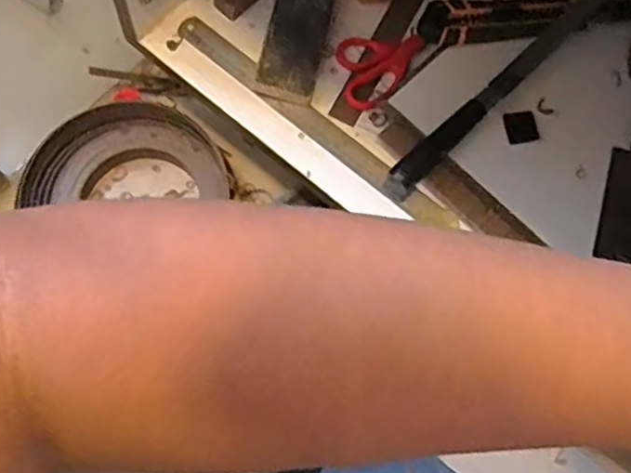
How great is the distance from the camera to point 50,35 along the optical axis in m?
0.91

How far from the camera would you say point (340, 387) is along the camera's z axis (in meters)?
0.20

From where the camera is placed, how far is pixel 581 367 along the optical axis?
207 millimetres

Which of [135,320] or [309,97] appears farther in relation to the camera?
[309,97]

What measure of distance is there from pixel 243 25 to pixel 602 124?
0.37 meters

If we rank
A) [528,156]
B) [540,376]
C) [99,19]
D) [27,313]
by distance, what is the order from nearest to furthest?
[27,313] → [540,376] → [528,156] → [99,19]

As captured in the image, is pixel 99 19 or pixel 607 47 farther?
pixel 99 19

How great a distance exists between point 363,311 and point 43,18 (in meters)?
0.85

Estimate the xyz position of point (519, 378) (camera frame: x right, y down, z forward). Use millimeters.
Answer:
(61, 42, 209)

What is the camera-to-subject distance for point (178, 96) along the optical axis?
0.86m

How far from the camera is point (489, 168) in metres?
0.64

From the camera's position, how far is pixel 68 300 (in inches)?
7.11

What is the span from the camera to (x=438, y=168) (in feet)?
2.07

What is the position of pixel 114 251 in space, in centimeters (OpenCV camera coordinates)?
(-5.5, 0.4, 19.4)

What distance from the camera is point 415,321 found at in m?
0.20

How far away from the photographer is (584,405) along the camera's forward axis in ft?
0.70

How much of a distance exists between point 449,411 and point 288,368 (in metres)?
0.05

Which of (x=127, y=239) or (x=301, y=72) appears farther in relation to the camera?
(x=301, y=72)

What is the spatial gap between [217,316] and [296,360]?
0.03m

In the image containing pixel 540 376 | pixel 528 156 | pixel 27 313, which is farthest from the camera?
pixel 528 156

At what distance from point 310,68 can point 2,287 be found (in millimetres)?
555

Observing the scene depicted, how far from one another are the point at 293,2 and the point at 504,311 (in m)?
0.57

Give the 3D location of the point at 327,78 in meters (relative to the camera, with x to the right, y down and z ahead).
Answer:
(0.012, -0.159, 0.706)
